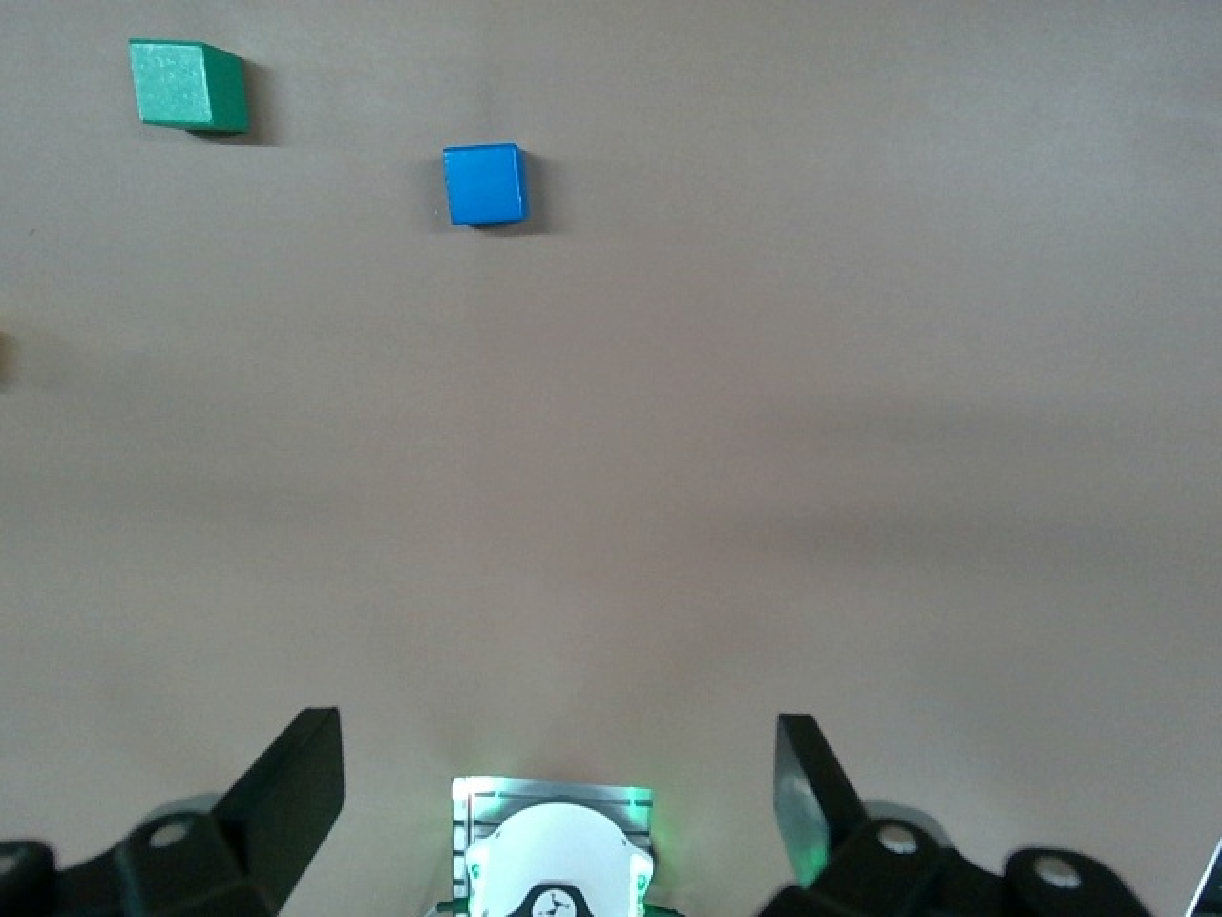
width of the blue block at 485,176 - 0.054 m.
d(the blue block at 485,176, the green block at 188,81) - 0.201 m.
